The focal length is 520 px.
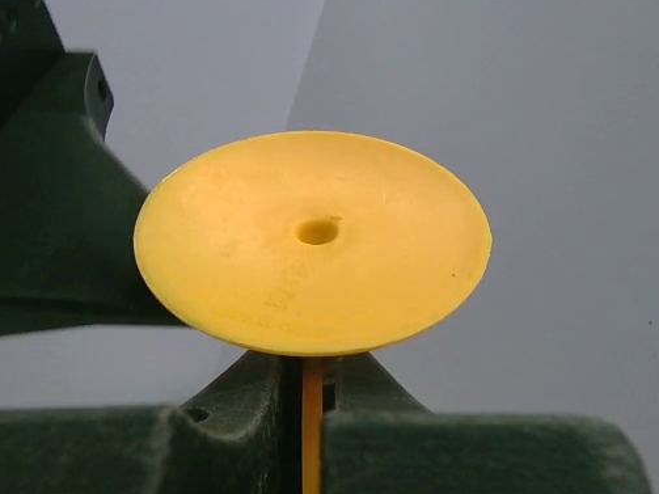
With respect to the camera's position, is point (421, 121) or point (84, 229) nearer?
point (84, 229)

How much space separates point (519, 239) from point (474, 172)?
97 millimetres

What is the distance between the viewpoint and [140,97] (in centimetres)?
62.1

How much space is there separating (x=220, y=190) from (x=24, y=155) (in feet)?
0.207

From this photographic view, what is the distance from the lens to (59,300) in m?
0.109

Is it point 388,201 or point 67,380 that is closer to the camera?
point 388,201

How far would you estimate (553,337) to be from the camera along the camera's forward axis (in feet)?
1.834

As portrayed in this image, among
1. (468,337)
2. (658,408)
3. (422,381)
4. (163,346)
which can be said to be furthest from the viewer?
(163,346)

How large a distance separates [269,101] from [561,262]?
46.4 centimetres

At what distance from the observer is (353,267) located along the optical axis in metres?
0.097

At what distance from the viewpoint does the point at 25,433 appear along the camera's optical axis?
0.034 metres

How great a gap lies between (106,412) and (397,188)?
8.8 cm

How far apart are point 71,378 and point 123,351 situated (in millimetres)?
79

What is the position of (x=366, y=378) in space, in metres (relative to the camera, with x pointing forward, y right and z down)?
(0.089, 0.006, 0.023)

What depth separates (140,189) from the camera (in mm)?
128

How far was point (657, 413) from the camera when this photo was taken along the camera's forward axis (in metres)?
0.496

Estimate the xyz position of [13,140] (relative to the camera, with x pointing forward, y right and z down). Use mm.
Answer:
(142, -87, -29)

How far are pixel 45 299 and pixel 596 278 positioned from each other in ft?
1.770

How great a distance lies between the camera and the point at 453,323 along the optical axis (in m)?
0.640

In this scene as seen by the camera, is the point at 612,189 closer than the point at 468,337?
Yes

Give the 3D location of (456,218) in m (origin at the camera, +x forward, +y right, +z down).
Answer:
(0.107, 0.027, -0.006)

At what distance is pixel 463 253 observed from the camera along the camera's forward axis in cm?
10.0

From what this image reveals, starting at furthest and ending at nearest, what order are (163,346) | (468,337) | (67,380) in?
1. (163,346)
2. (67,380)
3. (468,337)
